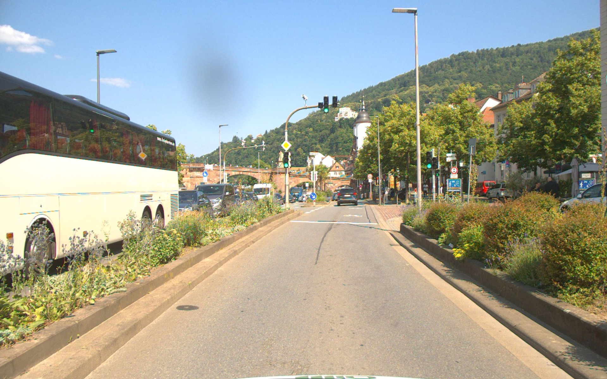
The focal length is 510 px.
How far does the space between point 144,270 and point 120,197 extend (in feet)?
19.9

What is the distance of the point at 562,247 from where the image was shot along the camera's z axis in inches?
227

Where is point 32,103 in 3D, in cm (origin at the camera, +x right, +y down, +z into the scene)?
(-484, -139, 895)

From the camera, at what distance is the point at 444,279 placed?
849cm

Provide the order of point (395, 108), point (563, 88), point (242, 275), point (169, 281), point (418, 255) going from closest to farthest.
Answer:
1. point (169, 281)
2. point (242, 275)
3. point (418, 255)
4. point (563, 88)
5. point (395, 108)

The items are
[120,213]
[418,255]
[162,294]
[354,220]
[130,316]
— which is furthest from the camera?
[354,220]

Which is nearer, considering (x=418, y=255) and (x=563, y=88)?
(x=418, y=255)

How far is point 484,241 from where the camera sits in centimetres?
846

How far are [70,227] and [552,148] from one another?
36626 mm

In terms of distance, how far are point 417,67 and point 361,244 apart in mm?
6654

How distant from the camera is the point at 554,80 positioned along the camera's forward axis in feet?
131

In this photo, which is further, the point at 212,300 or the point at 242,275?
the point at 242,275

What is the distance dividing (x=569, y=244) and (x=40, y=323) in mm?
5434

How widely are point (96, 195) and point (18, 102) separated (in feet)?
9.25

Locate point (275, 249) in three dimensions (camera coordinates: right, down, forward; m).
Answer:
(-0.79, 1.45, 12.30)

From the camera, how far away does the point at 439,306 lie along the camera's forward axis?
656cm

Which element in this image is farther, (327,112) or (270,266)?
(327,112)

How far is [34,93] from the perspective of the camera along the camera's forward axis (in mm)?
8905

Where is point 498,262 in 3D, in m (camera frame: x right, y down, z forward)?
(2.86, 1.10, 7.70)

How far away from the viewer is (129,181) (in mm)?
13409

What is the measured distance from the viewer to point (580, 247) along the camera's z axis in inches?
218

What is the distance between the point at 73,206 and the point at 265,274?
13.9 ft

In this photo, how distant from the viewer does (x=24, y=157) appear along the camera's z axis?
27.3 ft
